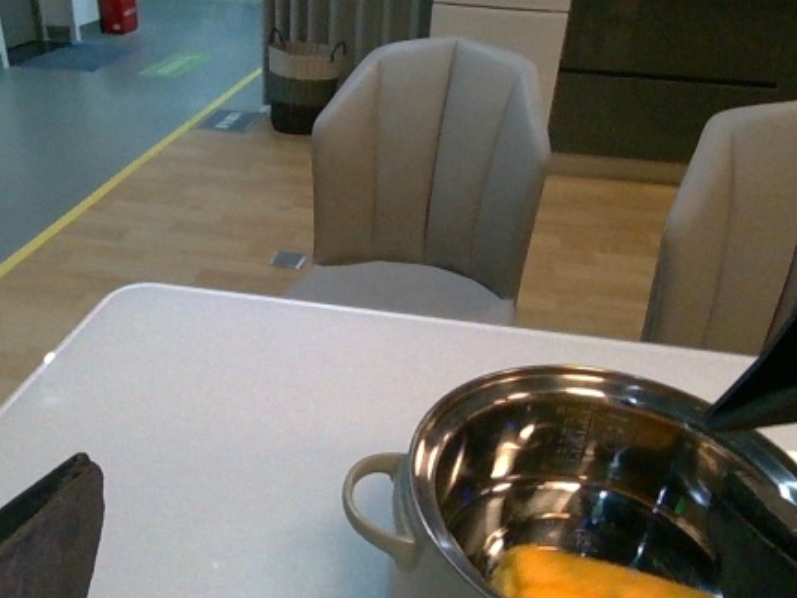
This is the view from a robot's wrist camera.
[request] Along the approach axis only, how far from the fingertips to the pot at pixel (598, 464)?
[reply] 12 in
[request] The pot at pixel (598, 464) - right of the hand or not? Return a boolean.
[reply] true
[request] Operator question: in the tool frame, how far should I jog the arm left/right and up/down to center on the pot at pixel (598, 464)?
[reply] right 7 in / down 10 in
